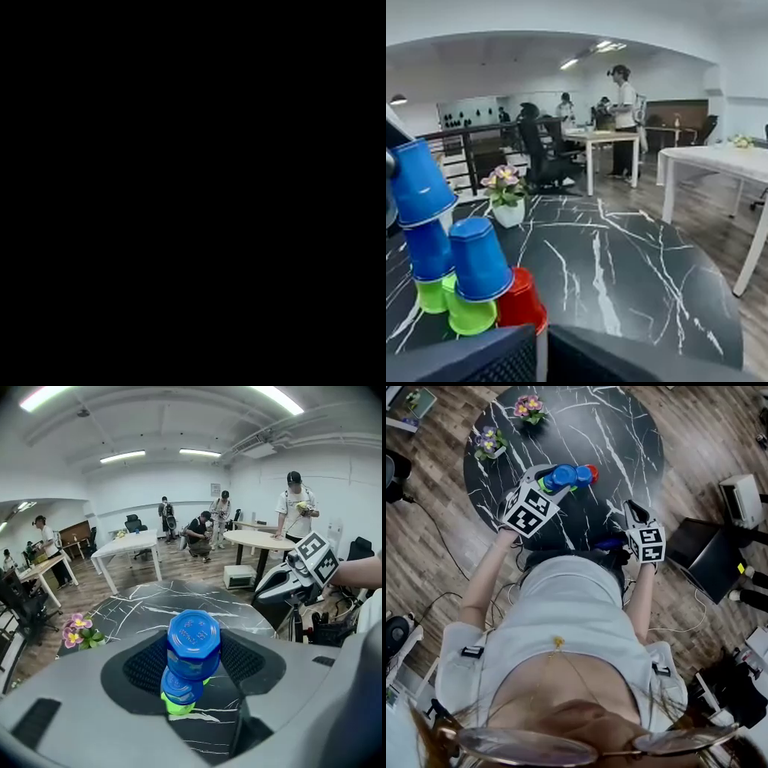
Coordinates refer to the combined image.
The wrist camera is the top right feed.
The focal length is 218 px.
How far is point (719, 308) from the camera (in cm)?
26.0
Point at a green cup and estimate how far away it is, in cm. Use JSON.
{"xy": [470, 311], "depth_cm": 26.6}
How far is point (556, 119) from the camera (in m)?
2.738
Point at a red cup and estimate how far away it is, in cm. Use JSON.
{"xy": [524, 301], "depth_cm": 25.0}
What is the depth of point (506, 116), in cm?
420.0
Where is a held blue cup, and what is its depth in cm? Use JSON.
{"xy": [421, 184], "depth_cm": 19.5}
